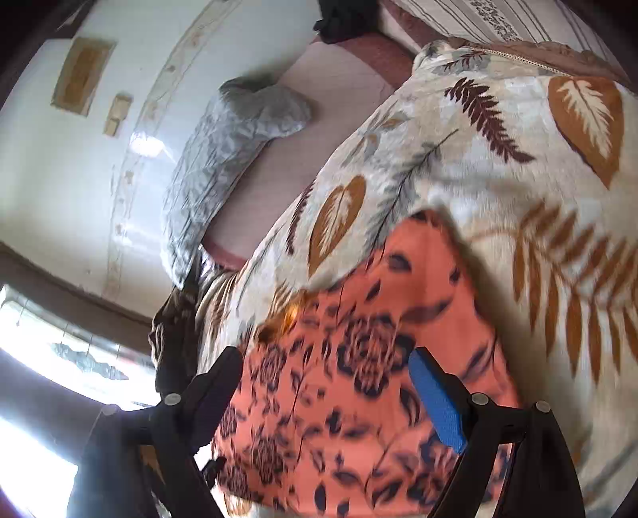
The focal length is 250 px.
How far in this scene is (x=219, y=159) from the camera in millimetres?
462

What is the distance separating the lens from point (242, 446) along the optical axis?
1.006 ft

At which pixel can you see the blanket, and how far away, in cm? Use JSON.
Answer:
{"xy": [499, 167], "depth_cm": 17.9}

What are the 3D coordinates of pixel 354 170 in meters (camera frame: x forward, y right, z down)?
(0.382, 0.052, -0.185)

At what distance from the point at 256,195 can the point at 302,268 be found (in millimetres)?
294

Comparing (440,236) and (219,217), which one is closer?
(440,236)

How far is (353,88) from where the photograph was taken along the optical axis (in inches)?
16.09

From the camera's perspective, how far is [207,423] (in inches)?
2.70

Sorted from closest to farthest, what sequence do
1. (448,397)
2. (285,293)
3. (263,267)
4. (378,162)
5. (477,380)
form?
(448,397) < (477,380) < (378,162) < (285,293) < (263,267)

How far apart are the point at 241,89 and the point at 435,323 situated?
66.7 centimetres

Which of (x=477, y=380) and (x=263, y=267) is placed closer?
(x=477, y=380)

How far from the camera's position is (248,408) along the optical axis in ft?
1.09

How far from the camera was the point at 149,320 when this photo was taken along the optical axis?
3.980ft

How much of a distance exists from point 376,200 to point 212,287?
63.6cm

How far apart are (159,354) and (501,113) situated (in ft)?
3.51

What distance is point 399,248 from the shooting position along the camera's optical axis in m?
0.22

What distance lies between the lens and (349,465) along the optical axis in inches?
6.53

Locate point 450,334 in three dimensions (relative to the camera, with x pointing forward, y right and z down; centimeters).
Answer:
(15.2, 8.9, 3.7)
